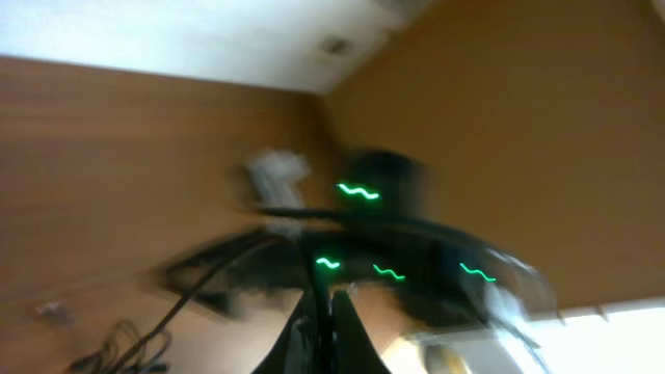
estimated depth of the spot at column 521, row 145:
80.3 centimeters
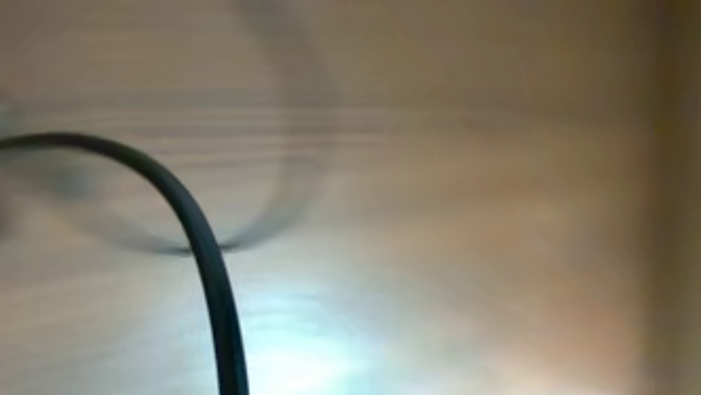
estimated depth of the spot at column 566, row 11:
71.5 centimeters
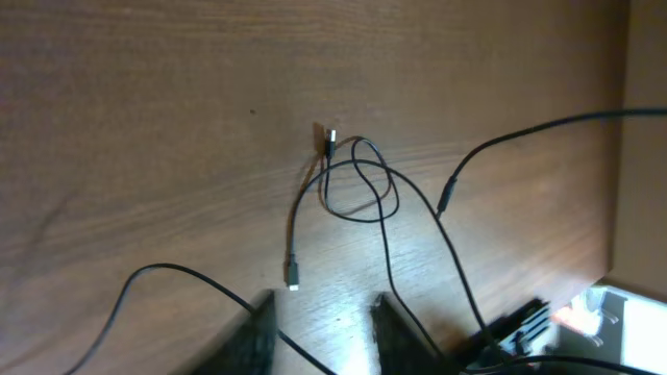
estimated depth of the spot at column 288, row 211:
36.3 centimeters
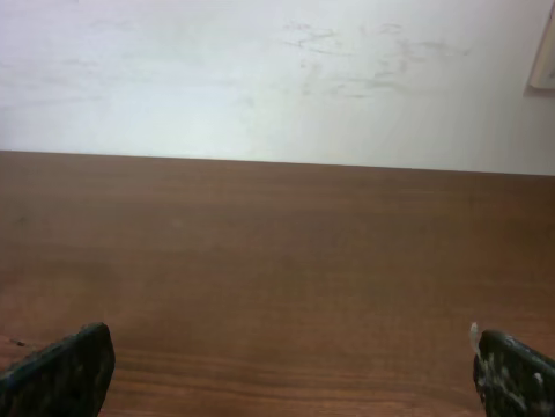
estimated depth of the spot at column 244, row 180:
57.0 centimeters
